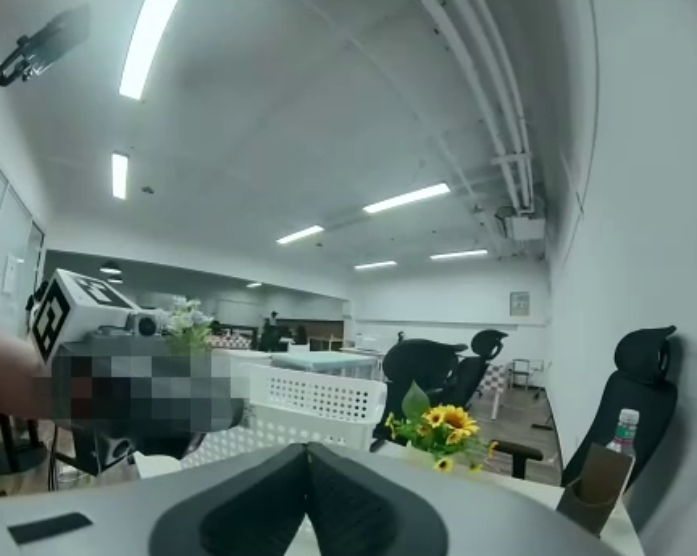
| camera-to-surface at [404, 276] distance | 6.96 m |
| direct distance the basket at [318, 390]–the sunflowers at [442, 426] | 0.27 m |
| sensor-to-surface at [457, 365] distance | 0.77 m |
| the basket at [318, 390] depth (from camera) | 0.51 m |
